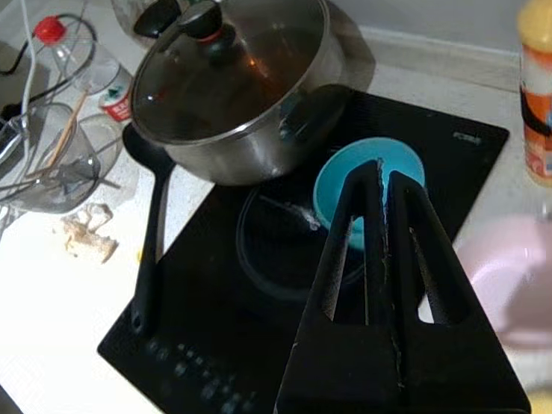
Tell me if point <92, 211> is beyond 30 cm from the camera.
Yes
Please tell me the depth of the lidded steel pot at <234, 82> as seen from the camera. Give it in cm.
58.2
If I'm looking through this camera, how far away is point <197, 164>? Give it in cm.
51.6
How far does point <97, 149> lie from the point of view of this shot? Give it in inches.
28.2
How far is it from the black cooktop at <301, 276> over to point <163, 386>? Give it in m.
0.173
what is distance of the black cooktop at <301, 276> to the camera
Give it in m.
0.510
